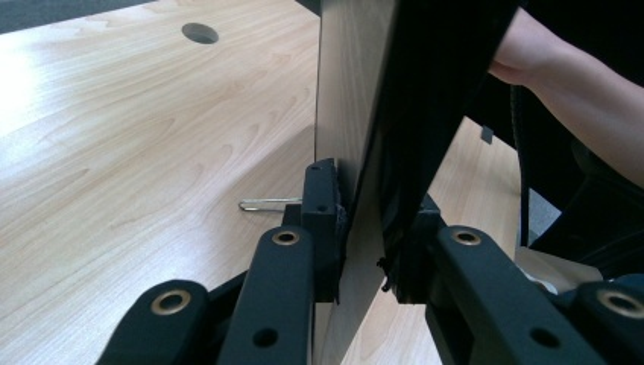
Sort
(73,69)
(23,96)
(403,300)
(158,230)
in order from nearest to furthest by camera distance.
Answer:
1. (403,300)
2. (158,230)
3. (23,96)
4. (73,69)

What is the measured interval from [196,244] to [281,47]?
350 mm

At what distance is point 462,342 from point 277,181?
294mm

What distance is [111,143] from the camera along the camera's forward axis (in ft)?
1.000

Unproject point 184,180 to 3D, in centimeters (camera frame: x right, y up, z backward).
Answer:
(-12.9, 0.2, -31.0)

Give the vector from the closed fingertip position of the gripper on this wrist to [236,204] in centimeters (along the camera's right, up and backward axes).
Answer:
(-9.2, -1.9, -20.4)

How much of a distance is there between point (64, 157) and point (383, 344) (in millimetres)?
319

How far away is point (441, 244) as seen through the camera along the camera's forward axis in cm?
7.4

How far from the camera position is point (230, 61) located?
44.2 cm

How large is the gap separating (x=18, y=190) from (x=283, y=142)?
0.238 m

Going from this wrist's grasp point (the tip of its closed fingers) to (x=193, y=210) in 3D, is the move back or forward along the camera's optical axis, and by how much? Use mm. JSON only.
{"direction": "forward", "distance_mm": 183}

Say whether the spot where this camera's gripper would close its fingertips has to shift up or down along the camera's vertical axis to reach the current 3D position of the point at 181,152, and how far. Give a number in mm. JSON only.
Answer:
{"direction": "up", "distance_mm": 32}

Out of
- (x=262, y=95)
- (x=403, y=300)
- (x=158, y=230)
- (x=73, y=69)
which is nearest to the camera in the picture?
(x=403, y=300)

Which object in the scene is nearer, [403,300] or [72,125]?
[403,300]

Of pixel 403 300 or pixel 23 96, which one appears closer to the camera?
pixel 403 300

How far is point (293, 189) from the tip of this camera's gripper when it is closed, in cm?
24.3

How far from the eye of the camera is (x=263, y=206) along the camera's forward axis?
1.065 feet

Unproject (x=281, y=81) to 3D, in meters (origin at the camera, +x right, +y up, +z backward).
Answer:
(-0.056, 0.140, -0.458)

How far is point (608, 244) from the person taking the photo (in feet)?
1.663

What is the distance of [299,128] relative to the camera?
413 millimetres

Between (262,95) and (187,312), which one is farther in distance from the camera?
(262,95)

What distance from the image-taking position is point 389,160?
6.4 cm

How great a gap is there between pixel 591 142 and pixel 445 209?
0.621ft

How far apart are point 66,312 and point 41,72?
0.811 ft

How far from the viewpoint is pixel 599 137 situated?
1.264 ft

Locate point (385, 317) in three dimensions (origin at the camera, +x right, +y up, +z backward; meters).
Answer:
(0.058, -0.123, -0.300)

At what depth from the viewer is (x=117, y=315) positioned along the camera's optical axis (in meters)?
0.228
